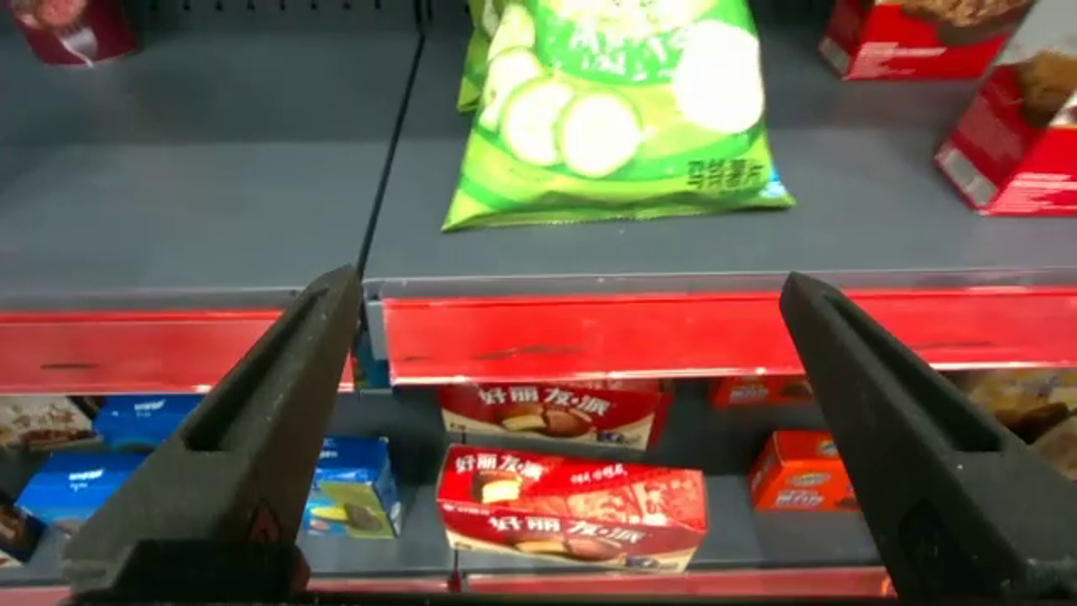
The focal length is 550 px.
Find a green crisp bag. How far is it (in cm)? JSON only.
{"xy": [618, 133], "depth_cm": 23.3}
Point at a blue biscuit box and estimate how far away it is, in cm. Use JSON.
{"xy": [137, 421], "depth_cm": 50.5}
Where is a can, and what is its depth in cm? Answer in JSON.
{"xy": [76, 31], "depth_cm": 35.2}
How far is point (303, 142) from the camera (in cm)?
30.9
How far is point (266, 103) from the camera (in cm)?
33.8
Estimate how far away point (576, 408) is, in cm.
56.5
